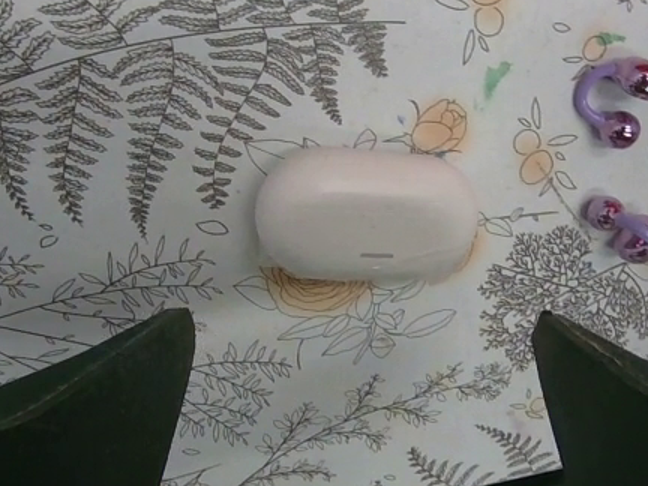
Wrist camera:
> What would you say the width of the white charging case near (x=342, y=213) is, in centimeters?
3.7 cm
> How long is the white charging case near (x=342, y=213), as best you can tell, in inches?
2.6 in
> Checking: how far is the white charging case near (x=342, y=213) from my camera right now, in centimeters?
16.5 cm
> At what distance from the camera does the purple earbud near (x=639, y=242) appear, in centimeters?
20.8 cm
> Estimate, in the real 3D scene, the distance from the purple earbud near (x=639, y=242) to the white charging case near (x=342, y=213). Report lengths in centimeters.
11.2 cm
